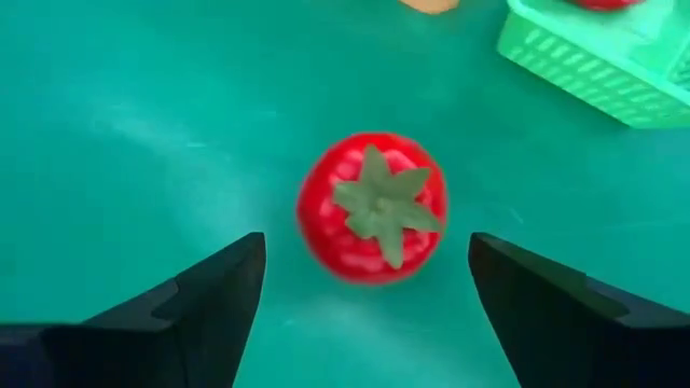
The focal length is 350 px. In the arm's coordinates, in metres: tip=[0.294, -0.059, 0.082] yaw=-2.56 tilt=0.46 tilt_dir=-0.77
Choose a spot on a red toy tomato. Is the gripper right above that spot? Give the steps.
Red toy tomato: pixel (372, 203)
Going straight down, the gripper lands at: (377, 245)
Error right in the image ≈ -0.002 m
Error up in the image ≈ 0.017 m
Image right, in the arm's axes = (cos(yaw), sin(yaw)) = (cos(-2.56), sin(-2.56)) = (-0.836, -0.549)
Image up, in the arm's axes = (-sin(yaw), cos(yaw)) = (0.549, -0.836)
Move = error right × image right + error up × image up = -0.002 × (-0.836, -0.549) + 0.017 × (0.549, -0.836) = (0.011, -0.013) m
Target = tip + move = (0.294, -0.059) + (0.011, -0.013) = (0.305, -0.072) m
Length of the move = √(0.011² + (-0.013)²) = 0.017 m
Lined up (within 0.02 m)? 0.017 < 0.02, so yes
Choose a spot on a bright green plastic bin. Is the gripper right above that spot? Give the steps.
Bright green plastic bin: pixel (611, 55)
Going straight down, the gripper lands at: (377, 245)
Error right in the image ≈ 0.096 m
Error up in the image ≈ 0.078 m
Image right, in the arm's axes = (cos(yaw), sin(yaw)) = (cos(-2.56), sin(-2.56)) = (-0.836, -0.549)
Image up, in the arm's axes = (-sin(yaw), cos(yaw)) = (0.549, -0.836)
Move = error right × image right + error up × image up = 0.096 × (-0.836, -0.549) + 0.078 × (0.549, -0.836) = (-0.037, -0.118) m
Target = tip + move = (0.294, -0.059) + (-0.037, -0.118) = (0.257, -0.177) m
Length of the move = √((-0.037)² + (-0.118)²) = 0.124 m
Lined up (within 0.02 m)? 0.124 ≥ 0.02, so no
